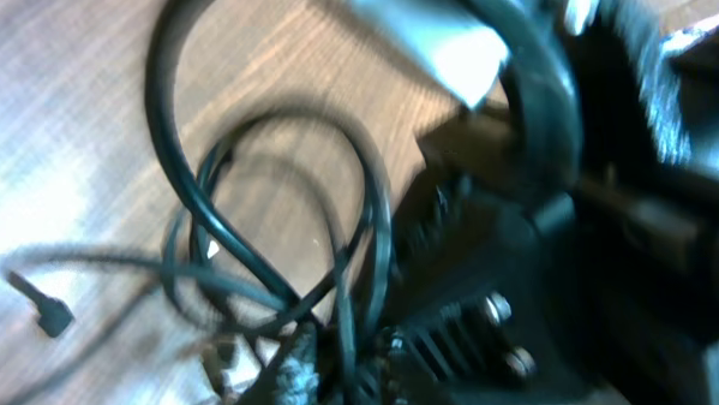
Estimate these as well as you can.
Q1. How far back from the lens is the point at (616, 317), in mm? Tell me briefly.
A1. The distance from the camera to the point at (616, 317) is 83 mm.

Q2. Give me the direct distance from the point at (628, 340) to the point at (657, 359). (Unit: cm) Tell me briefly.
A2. The point at (628, 340) and the point at (657, 359) sit about 0.6 cm from each other.

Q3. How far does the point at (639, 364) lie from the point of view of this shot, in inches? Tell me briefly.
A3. From where the picture was taken, the point at (639, 364) is about 3.3 in away.

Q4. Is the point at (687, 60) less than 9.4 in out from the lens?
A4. yes

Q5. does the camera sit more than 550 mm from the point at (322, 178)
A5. no

